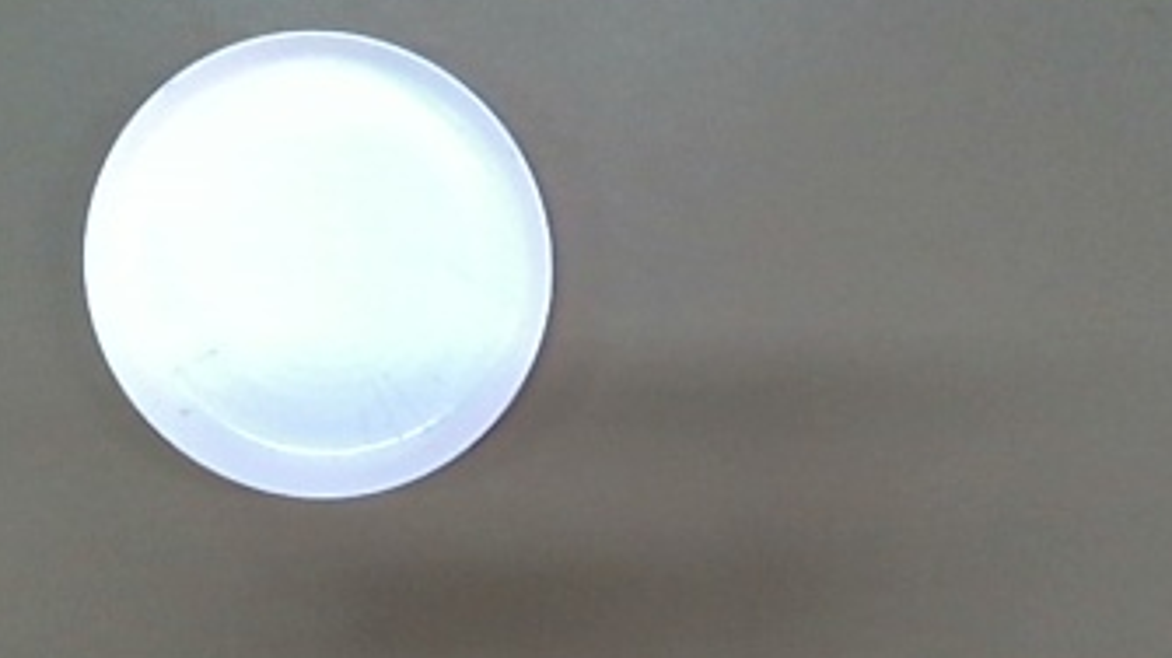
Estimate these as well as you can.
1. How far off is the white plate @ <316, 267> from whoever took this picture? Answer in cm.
55.0 centimetres
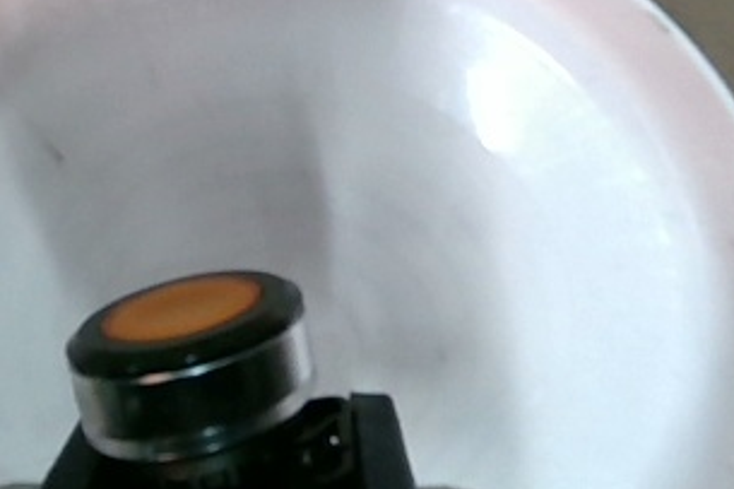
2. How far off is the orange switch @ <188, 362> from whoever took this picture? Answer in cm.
12.3 centimetres
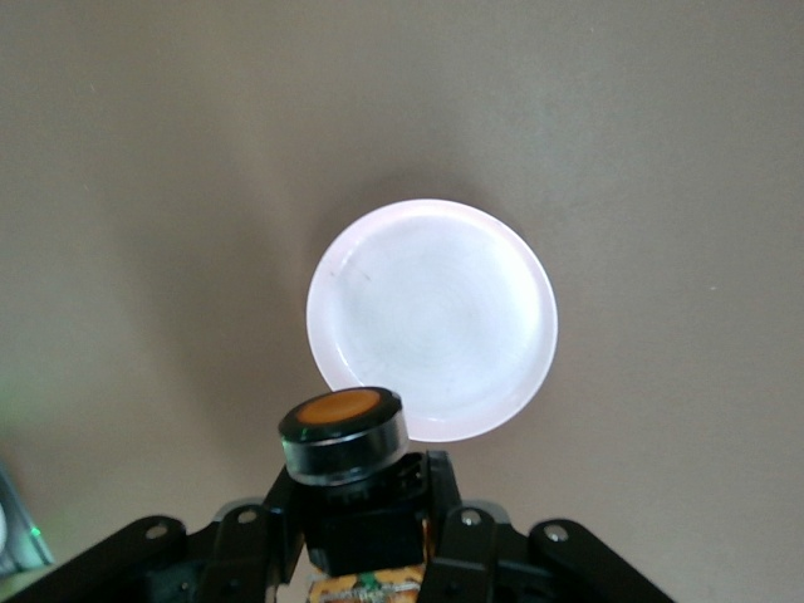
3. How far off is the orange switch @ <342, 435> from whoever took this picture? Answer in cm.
12.5 centimetres
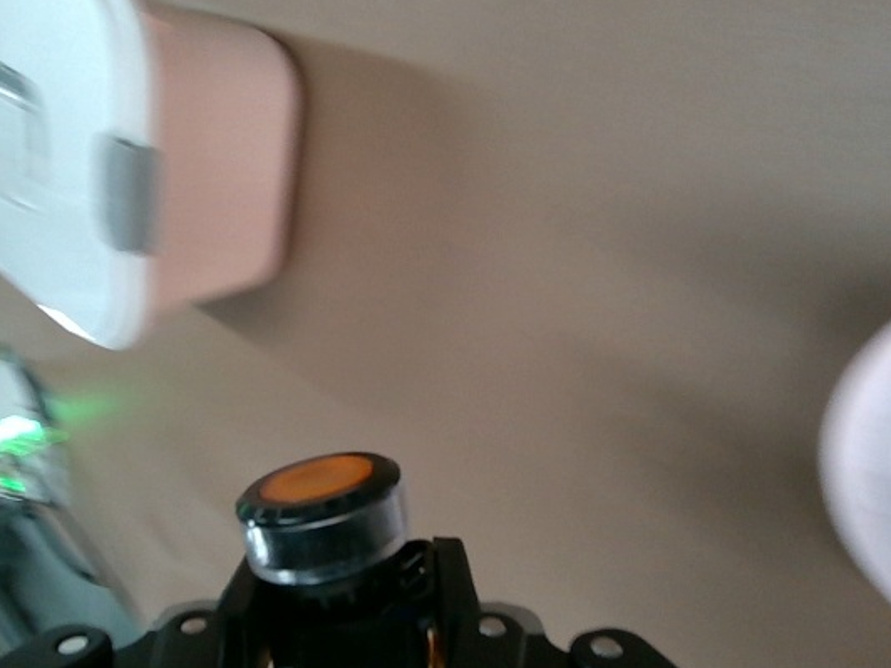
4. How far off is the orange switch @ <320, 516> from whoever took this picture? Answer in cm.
12.6 centimetres
